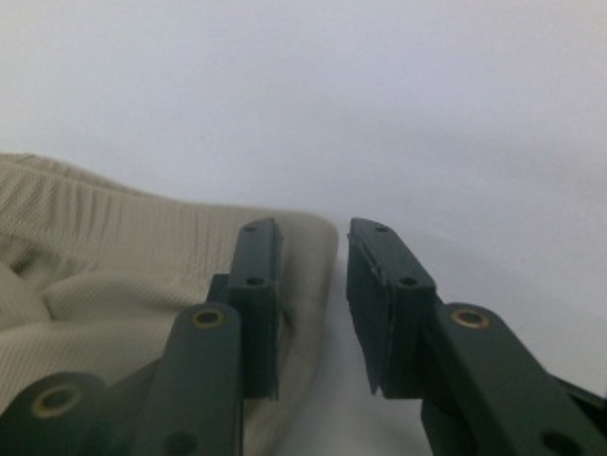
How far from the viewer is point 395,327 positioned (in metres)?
0.077

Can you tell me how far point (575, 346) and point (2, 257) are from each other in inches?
7.34

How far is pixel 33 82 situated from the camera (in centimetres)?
18.9

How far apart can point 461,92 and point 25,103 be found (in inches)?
7.48

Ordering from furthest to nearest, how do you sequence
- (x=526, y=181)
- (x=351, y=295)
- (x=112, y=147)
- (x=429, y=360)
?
(x=112, y=147), (x=526, y=181), (x=351, y=295), (x=429, y=360)

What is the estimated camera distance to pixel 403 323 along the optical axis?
77mm

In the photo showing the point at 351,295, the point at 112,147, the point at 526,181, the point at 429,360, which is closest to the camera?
the point at 429,360

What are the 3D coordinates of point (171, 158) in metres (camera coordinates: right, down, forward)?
(-0.051, -0.027, 0.157)

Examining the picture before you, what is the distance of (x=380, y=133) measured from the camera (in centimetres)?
15.4

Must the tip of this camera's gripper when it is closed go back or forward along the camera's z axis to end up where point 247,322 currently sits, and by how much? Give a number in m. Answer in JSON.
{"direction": "back", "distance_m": 0.036}

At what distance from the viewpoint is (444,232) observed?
130mm

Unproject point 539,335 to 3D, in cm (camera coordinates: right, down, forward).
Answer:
(6.0, 2.7, 10.9)

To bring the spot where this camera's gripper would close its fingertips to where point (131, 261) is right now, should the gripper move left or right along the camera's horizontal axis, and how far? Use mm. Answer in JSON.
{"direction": "left", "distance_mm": 61}

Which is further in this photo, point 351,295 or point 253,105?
point 253,105

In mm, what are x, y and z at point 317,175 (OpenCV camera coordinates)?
(5, -18, 146)

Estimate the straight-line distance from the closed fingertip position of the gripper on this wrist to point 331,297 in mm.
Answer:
14

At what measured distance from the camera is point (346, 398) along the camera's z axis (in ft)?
0.342

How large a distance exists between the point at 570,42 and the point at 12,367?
0.222m

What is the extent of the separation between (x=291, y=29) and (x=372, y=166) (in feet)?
0.289

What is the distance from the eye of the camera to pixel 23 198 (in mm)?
154

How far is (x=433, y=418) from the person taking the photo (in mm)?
72

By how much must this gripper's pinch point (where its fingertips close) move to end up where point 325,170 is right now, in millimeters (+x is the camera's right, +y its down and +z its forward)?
(6, -27, 35)

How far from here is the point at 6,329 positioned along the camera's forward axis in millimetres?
118

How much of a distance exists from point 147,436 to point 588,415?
64 millimetres

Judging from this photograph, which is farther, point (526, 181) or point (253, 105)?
point (253, 105)

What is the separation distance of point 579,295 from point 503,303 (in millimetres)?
19

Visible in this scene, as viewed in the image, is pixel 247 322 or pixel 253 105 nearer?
pixel 247 322
